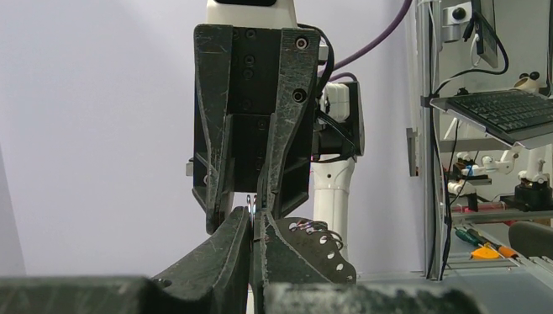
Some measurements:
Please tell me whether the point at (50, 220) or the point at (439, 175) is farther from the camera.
The point at (50, 220).
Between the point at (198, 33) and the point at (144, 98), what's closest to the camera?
The point at (198, 33).
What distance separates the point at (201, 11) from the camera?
About 0.825 m.
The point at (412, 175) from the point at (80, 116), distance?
About 0.805 m.
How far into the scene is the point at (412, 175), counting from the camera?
About 0.851 m.
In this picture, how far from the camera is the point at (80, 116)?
About 0.871 m.
